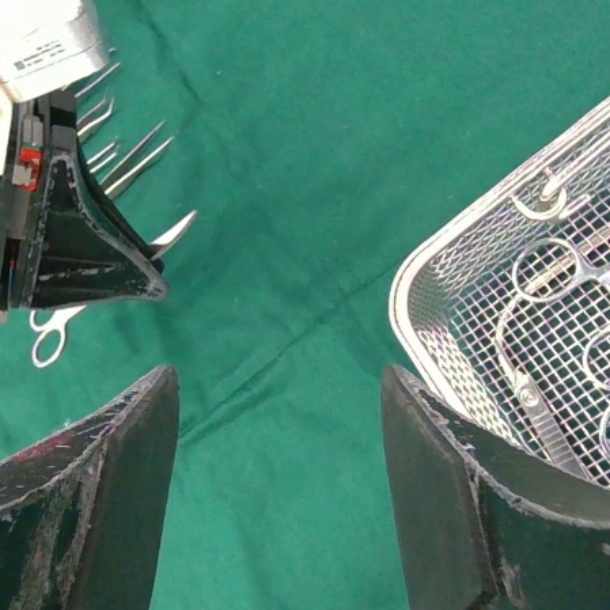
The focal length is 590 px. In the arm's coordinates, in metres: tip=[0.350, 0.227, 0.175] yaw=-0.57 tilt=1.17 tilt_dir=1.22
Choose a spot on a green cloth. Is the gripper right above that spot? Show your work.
Green cloth: pixel (356, 90)
Where the gripper would land: (432, 410)
Gap right in the picture: about -0.032 m
Gap up in the picture: about 0.183 m
Picture right, in the arm's axes = (cos(yaw), sin(yaw)) = (cos(-0.57), sin(-0.57)) = (0.842, -0.540)
Picture up, in the arm's axes = (-sin(yaw), cos(yaw)) = (0.540, 0.842)
Move = gap right * picture right + gap up * picture up = -0.032 * (0.842, -0.540) + 0.183 * (0.540, 0.842) = (0.072, 0.171) m
Goal = tip + move = (0.350, 0.227) + (0.072, 0.171) = (0.422, 0.398) m
Distance to move = sqrt(0.072^2 + 0.171^2) = 0.186 m
Lined up (within 0.02 m)? 0.186 >= 0.02, so no
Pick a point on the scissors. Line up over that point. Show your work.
Scissors: pixel (52, 328)
Where the gripper would land: (432, 410)
Gap right in the picture: about -0.274 m
Gap up in the picture: about 0.066 m
Picture right, in the arm's axes = (cos(yaw), sin(yaw)) = (cos(-0.57), sin(-0.57)) = (0.842, -0.540)
Picture up, in the arm's axes = (-sin(yaw), cos(yaw)) = (0.540, 0.842)
Move = gap right * picture right + gap up * picture up = -0.274 * (0.842, -0.540) + 0.066 * (0.540, 0.842) = (-0.195, 0.204) m
Goal = tip + move = (0.350, 0.227) + (-0.195, 0.204) = (0.155, 0.431) m
Distance to move = sqrt((-0.195)^2 + 0.204^2) = 0.282 m
Lined up already (within 0.02 m)? 0.282 >= 0.02, so no
